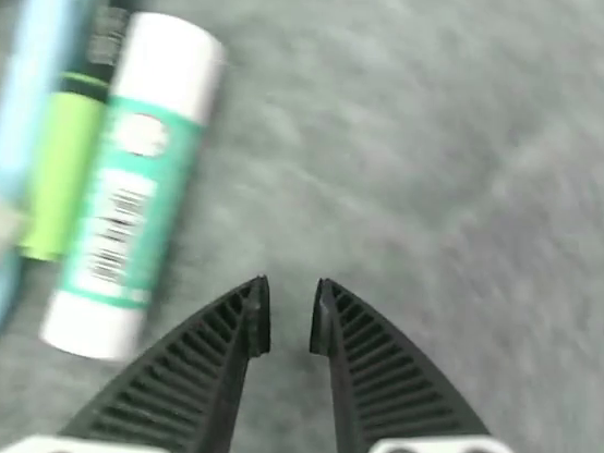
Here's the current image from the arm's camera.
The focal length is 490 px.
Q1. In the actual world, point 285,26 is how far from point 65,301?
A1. From point 285,26 to point 65,301 it is 9.2 cm.

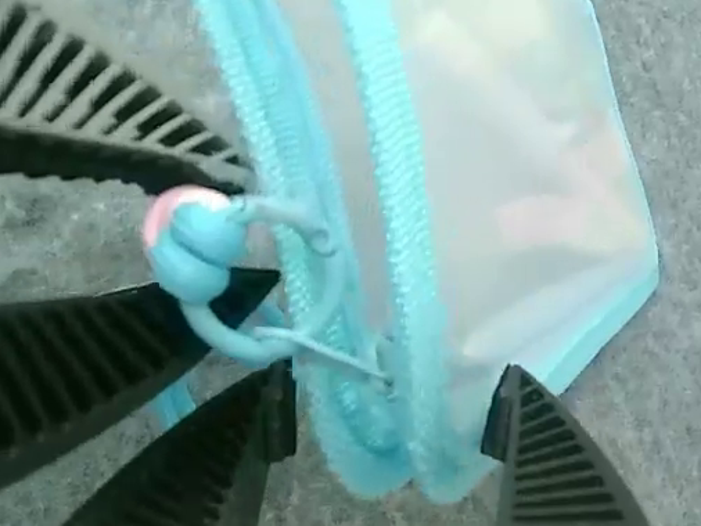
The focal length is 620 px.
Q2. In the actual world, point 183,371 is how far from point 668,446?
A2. From point 183,371 to point 668,446 it is 21.4 cm.

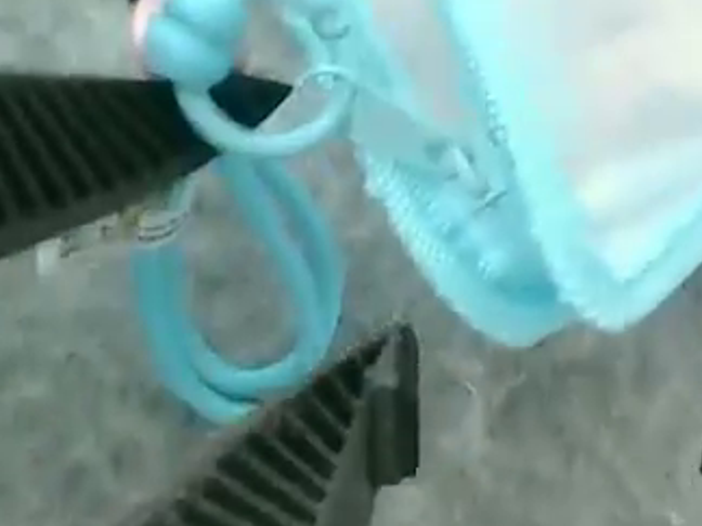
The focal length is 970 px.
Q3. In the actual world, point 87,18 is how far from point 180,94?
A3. From point 87,18 to point 180,94 it is 12.9 cm.

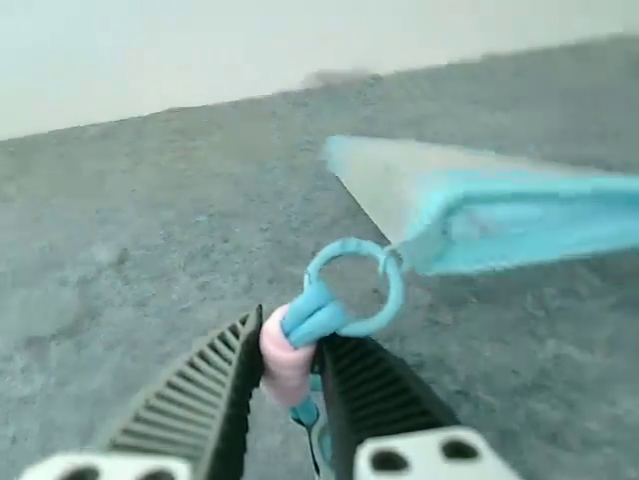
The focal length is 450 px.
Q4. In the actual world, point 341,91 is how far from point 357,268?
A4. From point 341,91 to point 357,268 it is 22.1 cm.

